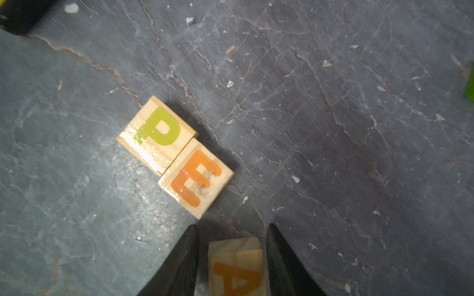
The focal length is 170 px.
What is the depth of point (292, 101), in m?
0.110
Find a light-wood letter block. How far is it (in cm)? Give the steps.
Position in the image: (234, 256)
Opposite edges: (209, 270), (263, 266)
Span in the image = √((263 − 209)² + (270 − 266)²) = 54 px
True span ≈ 2.9 cm
Depth = focal length × true span ÷ span in the image = 170 × 2.9 ÷ 54 = 9.1 cm
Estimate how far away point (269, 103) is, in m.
0.109
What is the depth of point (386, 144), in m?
0.113
